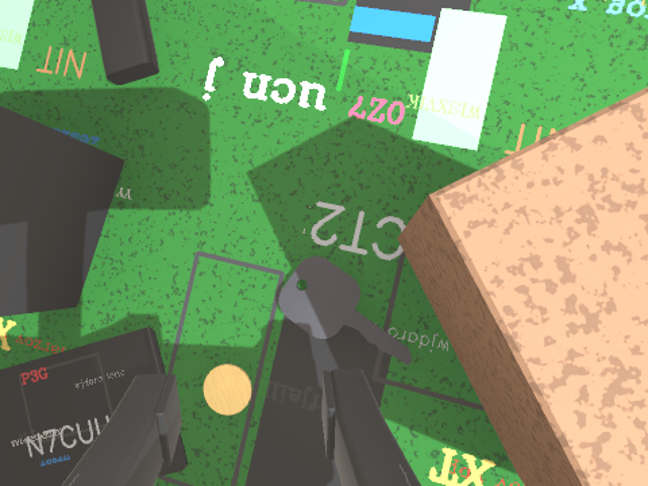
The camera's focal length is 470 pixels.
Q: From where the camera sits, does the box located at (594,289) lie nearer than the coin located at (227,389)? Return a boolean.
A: True
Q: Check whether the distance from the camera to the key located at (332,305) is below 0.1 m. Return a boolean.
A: False
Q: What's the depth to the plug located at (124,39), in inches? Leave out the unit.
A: 7
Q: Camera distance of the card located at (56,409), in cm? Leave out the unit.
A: 17
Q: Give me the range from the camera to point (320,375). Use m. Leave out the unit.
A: 0.17
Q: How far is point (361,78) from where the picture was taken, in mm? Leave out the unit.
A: 170
